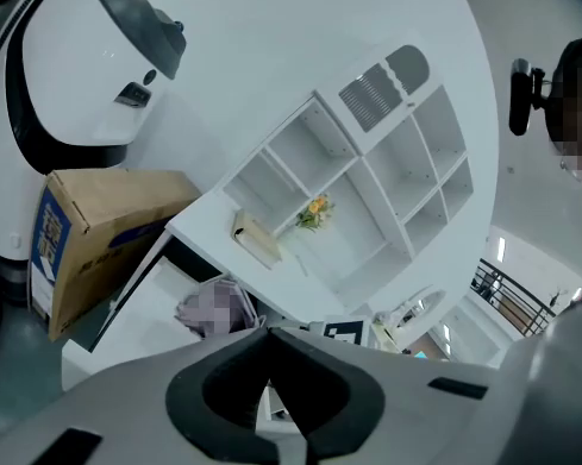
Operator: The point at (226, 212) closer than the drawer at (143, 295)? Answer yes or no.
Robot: no
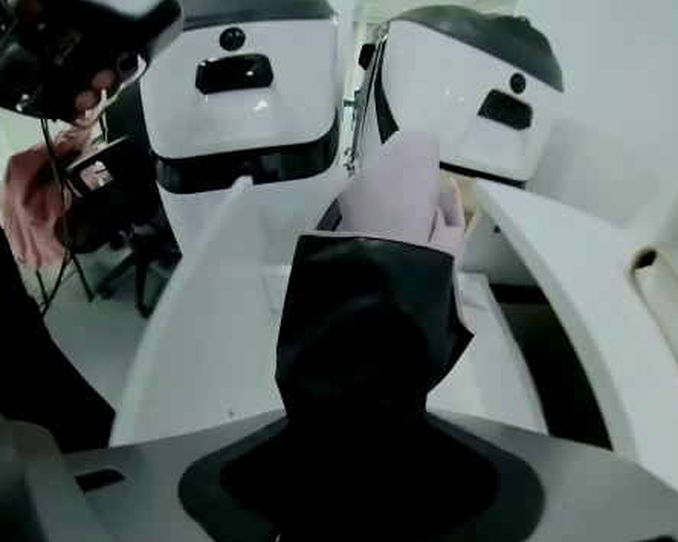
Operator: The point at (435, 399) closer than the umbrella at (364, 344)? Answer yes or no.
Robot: no
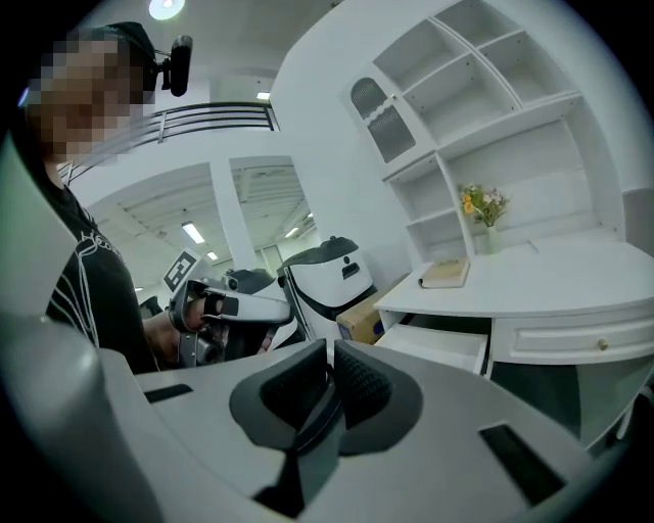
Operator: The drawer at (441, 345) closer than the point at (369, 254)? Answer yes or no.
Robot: yes
